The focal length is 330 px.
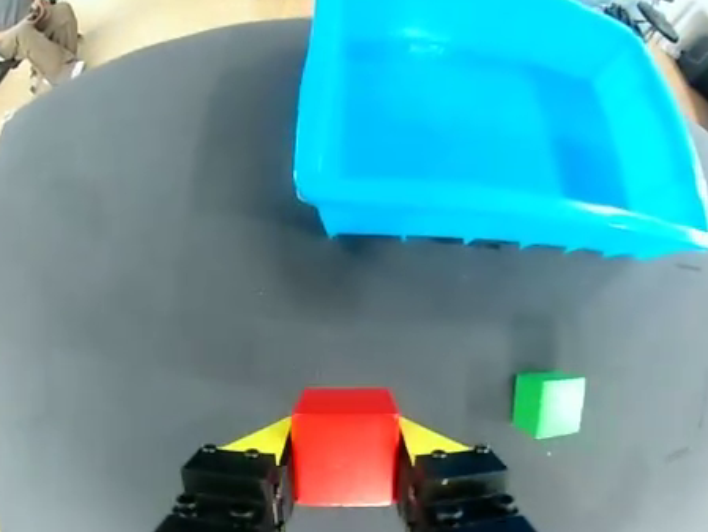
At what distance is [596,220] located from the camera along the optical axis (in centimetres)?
10.2

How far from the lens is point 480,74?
0.19 meters

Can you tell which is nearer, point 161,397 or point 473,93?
point 161,397

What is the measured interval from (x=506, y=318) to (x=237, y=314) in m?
0.14

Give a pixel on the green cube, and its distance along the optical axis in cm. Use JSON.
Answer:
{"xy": [547, 403], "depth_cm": 12.9}

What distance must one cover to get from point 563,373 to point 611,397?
0.05 metres

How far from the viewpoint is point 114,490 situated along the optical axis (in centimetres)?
13.9

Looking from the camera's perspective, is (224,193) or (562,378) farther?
(224,193)

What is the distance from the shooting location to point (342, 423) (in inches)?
3.34

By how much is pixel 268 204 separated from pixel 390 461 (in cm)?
14.3

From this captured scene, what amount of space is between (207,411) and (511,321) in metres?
0.17

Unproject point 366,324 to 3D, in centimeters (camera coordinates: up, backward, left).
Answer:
(-2.9, -16.5, -0.6)

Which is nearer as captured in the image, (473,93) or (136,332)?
(136,332)

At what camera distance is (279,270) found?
0.17 metres

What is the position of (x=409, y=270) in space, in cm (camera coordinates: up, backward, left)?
(-0.2, -16.9, -2.8)

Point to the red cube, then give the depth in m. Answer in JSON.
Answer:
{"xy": [342, 447], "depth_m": 0.085}

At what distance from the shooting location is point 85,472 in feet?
0.46

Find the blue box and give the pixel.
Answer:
(346, 177)

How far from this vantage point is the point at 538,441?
0.496 feet

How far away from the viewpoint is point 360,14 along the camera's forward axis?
0.17 m
